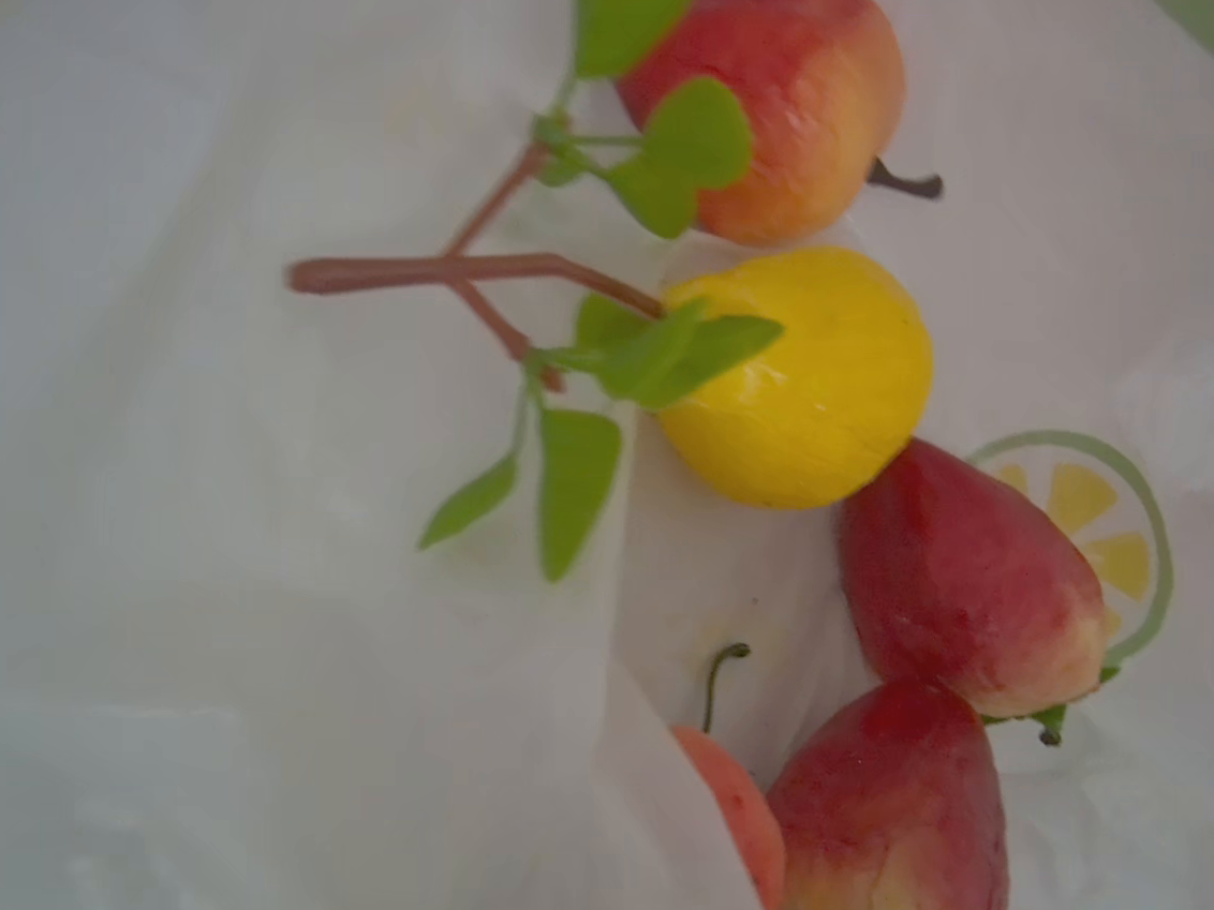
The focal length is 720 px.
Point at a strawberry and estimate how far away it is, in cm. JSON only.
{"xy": [896, 862], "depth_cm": 15.4}
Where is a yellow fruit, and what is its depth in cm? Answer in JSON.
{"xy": [794, 377], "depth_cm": 15.3}
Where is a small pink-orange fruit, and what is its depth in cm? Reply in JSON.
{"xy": [740, 830], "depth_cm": 15.3}
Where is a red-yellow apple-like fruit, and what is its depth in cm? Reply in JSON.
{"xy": [783, 106], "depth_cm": 15.8}
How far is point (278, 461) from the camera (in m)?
0.14
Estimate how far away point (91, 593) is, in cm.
12.4
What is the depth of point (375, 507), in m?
0.15
